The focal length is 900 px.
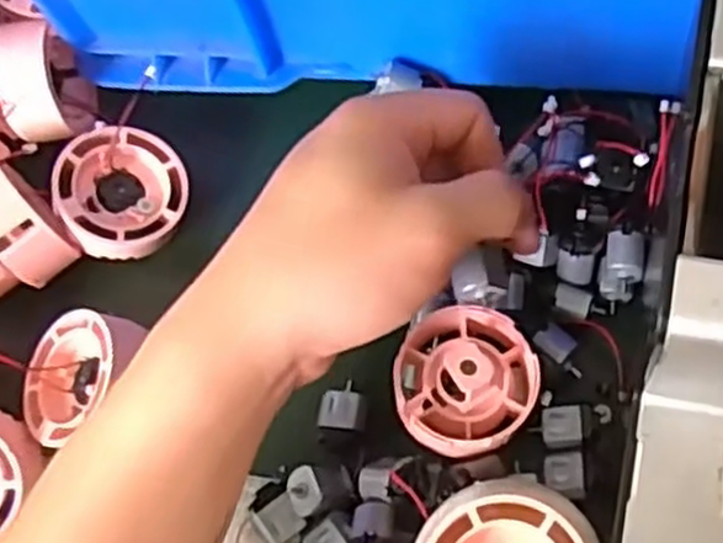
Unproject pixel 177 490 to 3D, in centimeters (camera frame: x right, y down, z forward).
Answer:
(-5.1, 6.3, 27.2)

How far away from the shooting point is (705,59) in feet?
0.822

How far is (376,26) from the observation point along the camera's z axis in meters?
0.391

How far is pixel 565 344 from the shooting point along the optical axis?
0.354 meters

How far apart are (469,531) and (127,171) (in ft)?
0.767

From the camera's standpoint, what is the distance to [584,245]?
36.4 cm

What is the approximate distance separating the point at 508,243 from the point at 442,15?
0.121 m

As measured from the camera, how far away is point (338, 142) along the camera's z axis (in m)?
0.281

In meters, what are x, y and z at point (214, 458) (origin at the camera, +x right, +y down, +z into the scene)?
(-0.042, 0.055, 0.276)

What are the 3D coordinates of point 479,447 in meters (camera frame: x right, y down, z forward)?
(0.046, 0.065, 0.333)

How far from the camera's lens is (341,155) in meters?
0.276

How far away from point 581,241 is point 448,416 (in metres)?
0.092

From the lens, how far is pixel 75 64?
17.54 inches

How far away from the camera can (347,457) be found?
1.235ft

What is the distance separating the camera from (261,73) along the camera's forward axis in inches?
16.34
